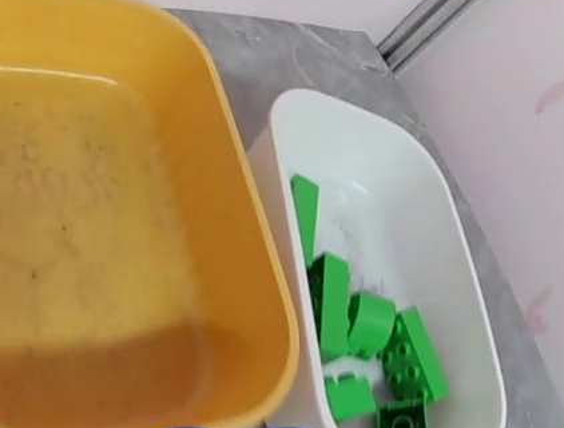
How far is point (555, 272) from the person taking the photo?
1.847ft

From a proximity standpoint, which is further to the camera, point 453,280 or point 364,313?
point 453,280

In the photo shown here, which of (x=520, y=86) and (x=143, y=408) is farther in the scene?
(x=520, y=86)

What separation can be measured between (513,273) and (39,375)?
0.524m

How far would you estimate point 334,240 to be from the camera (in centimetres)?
40.0

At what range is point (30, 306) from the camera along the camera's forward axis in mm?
247

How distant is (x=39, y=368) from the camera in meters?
0.235

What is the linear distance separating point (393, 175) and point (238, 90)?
0.136 m

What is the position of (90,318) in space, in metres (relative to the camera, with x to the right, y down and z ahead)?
(-0.094, 0.051, 0.263)

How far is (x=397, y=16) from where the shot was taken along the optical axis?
0.605 meters

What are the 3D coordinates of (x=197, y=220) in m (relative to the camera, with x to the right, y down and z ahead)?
(-0.047, 0.003, 0.311)

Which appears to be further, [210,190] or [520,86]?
[520,86]

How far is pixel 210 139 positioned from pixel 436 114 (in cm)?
40.4

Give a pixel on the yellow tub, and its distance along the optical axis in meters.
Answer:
(83, 214), 0.289 meters

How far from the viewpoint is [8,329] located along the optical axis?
0.234 m

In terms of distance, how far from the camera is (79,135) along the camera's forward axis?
31.2 centimetres

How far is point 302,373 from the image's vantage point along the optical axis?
25.6 cm
